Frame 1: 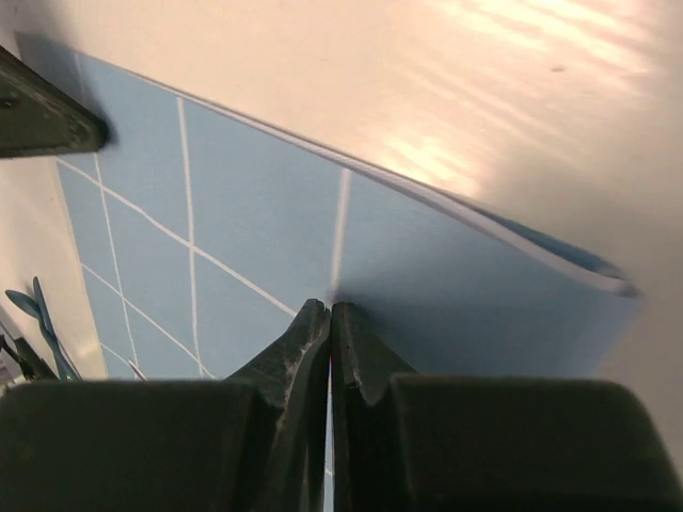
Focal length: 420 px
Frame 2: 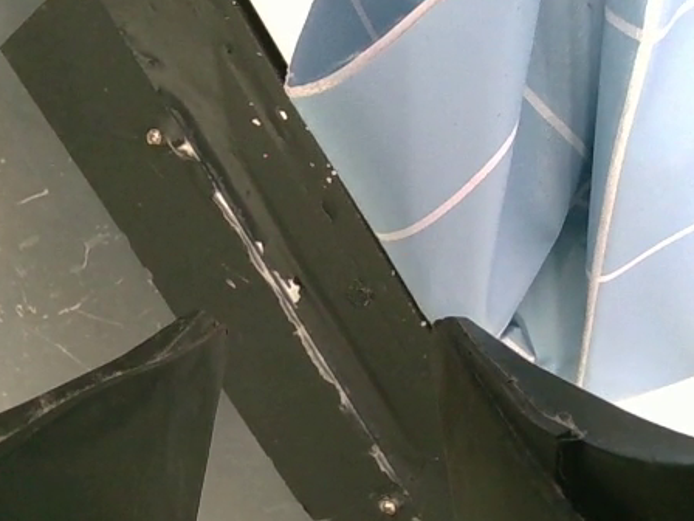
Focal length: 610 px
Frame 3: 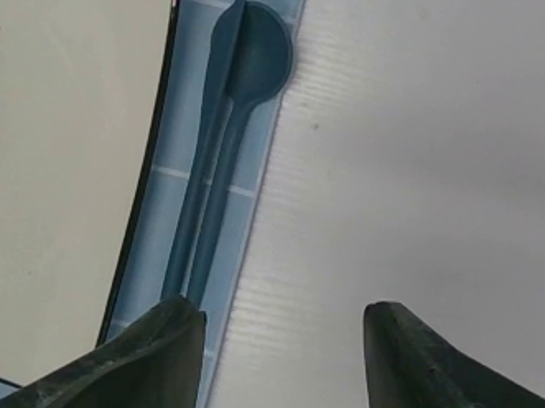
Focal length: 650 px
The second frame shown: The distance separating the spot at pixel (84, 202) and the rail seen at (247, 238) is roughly 10.4 centimeters.
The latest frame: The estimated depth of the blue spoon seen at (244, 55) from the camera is 29.6 centimeters.
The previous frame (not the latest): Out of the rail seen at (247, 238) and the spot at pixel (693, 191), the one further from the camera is the rail seen at (247, 238).
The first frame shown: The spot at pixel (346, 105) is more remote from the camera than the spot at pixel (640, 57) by 4.3 centimeters.
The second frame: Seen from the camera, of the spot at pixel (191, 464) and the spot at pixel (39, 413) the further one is the spot at pixel (191, 464).
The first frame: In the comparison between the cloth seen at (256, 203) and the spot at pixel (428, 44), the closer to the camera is the spot at pixel (428, 44).
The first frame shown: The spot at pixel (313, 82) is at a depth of 12.4 centimeters.
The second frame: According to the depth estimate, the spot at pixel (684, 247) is 25.2 centimeters from the camera.
